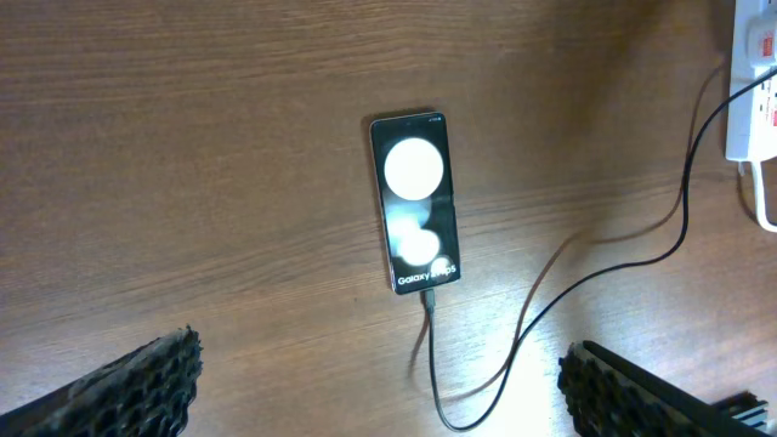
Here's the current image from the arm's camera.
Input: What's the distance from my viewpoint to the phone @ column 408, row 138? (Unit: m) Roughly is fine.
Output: That's 0.35 meters.
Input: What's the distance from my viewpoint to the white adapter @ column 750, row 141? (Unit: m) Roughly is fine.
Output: That's 0.44 meters.
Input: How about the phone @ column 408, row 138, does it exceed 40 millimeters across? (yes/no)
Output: yes
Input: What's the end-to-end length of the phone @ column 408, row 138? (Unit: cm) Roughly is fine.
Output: I'd say 16 centimeters.
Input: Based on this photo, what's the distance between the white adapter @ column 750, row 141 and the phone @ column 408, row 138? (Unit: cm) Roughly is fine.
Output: Somewhere around 40 centimeters.
